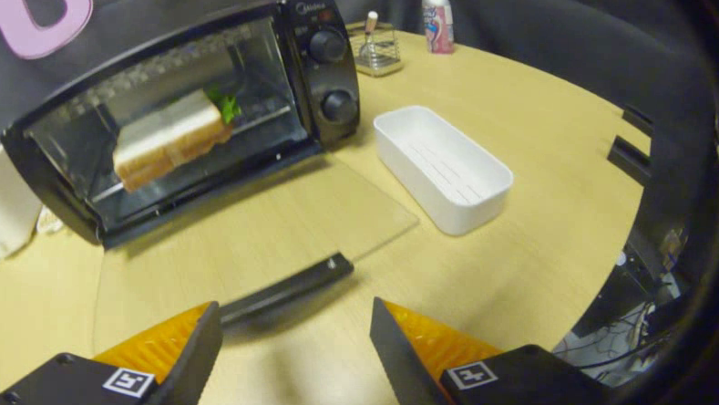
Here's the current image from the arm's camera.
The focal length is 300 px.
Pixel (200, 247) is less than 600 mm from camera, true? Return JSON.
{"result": true}
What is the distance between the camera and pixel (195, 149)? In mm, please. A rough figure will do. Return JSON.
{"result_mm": 233}
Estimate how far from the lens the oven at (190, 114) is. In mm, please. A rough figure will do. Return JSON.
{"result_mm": 235}
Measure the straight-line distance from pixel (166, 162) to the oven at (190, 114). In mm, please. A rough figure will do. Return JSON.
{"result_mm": 58}
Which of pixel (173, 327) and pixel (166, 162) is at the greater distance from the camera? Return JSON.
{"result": "pixel (166, 162)"}
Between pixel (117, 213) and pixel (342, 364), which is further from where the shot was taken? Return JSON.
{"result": "pixel (117, 213)"}
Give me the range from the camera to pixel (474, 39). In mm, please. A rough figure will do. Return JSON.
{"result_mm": 923}
